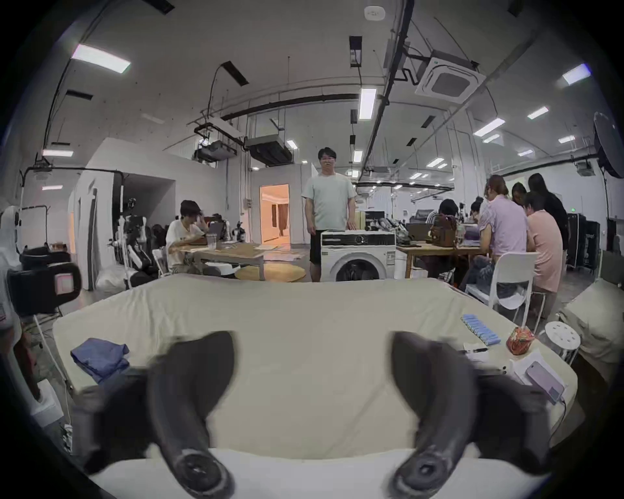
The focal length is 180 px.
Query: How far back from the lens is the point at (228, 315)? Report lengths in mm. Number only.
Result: 670
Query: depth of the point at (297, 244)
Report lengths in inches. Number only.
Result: 255.0
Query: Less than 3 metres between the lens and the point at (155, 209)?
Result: No.
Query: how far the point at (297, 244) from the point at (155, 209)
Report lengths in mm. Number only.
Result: 4849
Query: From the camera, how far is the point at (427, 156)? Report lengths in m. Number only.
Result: 6.378
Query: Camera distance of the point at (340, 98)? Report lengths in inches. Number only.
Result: 119.5
